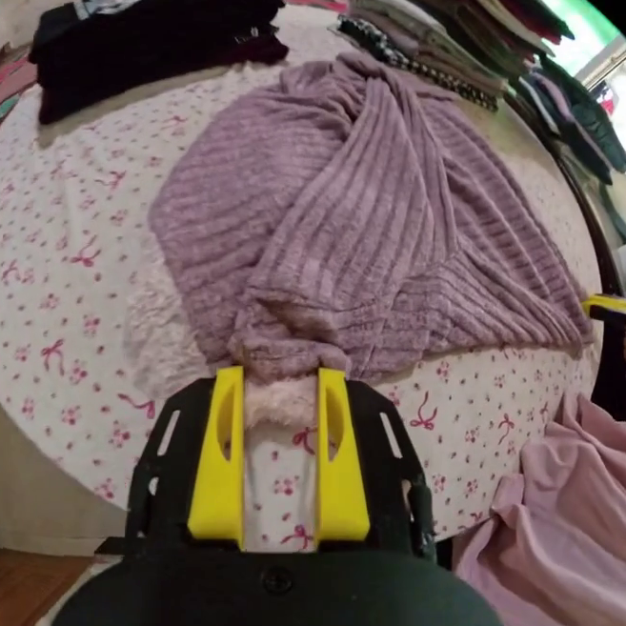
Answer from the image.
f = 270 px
the spot at (65,248) range from camera: 17.9 cm
the spot at (299,537) range from camera: 15.6 cm
the spot at (107,446) range from camera: 14.2 cm
the spot at (56,353) range from camera: 15.2 cm
the spot at (134,454) range from camera: 14.7 cm
the spot at (101,178) range from camera: 20.8 cm
the spot at (271,608) camera depth: 2.9 cm
